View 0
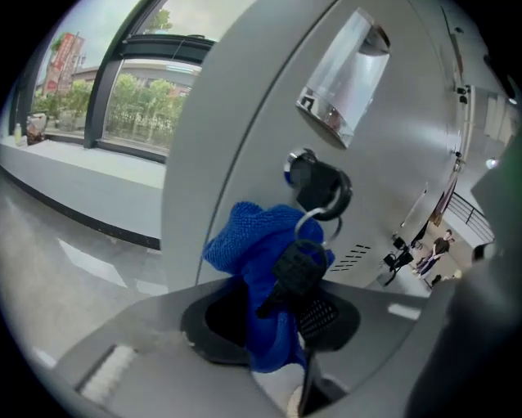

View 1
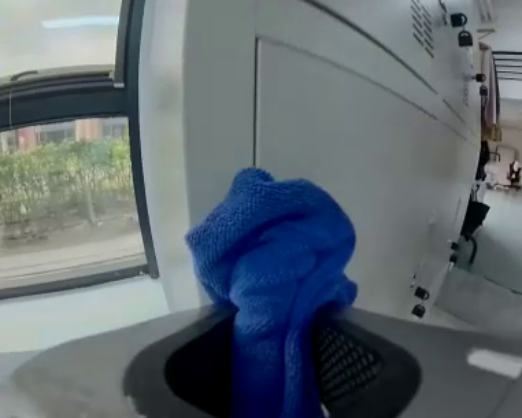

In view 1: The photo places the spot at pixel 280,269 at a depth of 3.1in.
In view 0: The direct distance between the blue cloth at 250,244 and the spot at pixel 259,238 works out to 0.3in.
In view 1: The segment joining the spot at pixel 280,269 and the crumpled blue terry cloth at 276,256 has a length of 0.2in.
